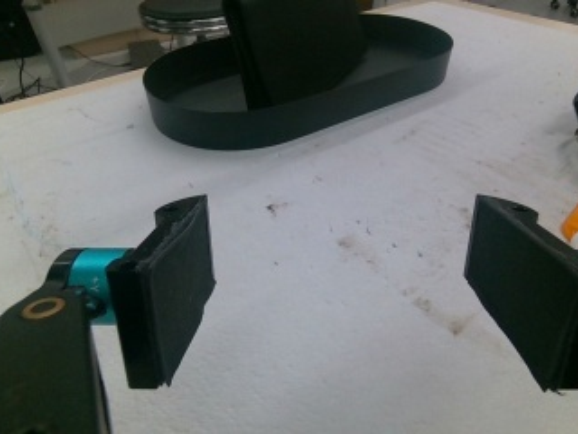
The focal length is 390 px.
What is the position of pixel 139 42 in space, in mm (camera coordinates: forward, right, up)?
(2199, -823, 967)

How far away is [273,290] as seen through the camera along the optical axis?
19.0cm

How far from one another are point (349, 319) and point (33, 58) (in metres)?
2.57

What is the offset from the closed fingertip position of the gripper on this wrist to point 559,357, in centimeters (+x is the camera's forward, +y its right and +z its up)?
(-4.2, 3.6, -1.9)

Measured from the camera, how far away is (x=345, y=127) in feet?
1.00

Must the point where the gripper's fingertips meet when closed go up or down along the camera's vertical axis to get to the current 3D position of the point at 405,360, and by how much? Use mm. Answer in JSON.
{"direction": "down", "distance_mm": 52}

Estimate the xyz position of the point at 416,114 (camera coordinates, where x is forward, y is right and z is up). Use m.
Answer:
(0.319, 0.105, 0.084)

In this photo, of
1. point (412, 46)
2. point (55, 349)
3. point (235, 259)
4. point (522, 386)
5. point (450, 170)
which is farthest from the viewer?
point (412, 46)

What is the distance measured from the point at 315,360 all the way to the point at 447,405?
0.05 meters

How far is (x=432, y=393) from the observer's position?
15.0 centimetres

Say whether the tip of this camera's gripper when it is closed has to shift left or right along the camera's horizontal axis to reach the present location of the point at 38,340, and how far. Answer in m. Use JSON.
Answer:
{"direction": "left", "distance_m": 0.050}

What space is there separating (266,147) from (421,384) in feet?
0.63

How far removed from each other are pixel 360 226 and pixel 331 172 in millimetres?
55

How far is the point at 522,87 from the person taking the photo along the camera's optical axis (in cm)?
35.3

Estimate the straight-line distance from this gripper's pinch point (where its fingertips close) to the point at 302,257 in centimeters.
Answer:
9.3

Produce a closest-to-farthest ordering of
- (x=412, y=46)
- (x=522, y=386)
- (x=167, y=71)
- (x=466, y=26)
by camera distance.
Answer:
(x=522, y=386)
(x=167, y=71)
(x=412, y=46)
(x=466, y=26)

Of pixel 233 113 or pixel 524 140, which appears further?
pixel 524 140

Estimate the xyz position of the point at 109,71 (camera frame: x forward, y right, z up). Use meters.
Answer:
(2.055, -0.926, 0.752)

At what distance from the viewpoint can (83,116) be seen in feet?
1.10

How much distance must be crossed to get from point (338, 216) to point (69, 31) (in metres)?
1.76

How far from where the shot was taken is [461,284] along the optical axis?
0.615 ft

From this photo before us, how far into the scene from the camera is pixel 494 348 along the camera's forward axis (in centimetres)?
16.2

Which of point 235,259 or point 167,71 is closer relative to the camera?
point 235,259

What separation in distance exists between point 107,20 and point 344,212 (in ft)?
5.86

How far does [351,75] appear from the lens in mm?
384

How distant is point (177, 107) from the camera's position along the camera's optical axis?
27.3 centimetres
